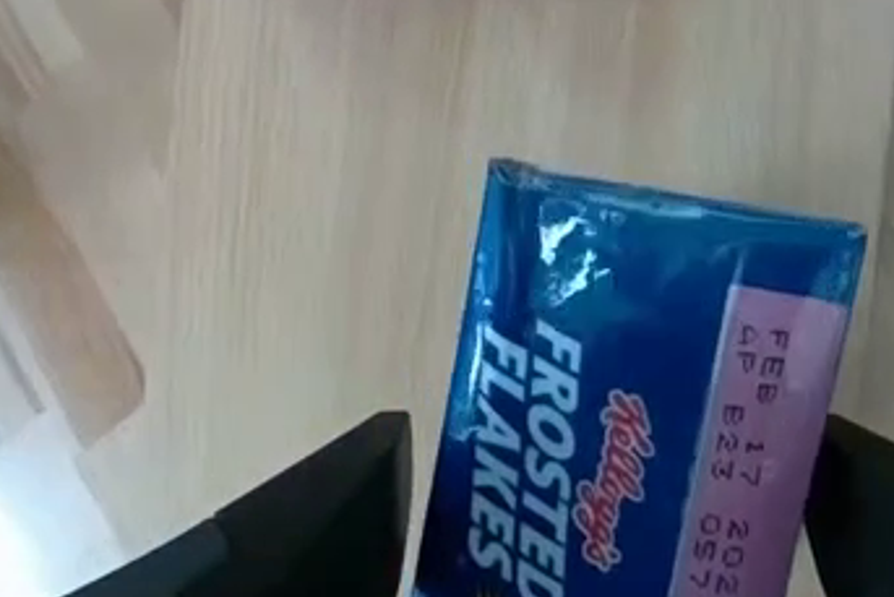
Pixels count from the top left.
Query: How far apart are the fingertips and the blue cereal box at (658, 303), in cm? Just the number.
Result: 2.7
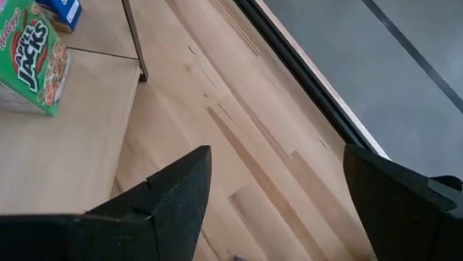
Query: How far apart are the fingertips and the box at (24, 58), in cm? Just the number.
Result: 24.1
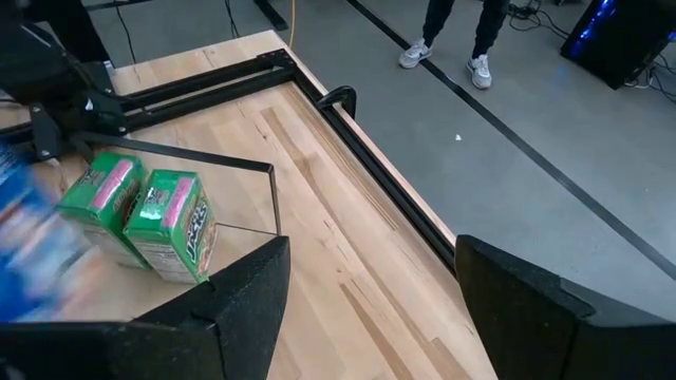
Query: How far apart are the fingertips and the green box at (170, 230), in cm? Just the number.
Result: 24.7
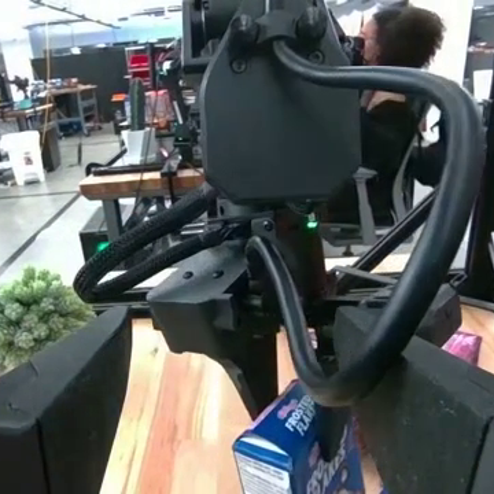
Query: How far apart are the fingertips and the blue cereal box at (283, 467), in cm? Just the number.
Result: 15.4
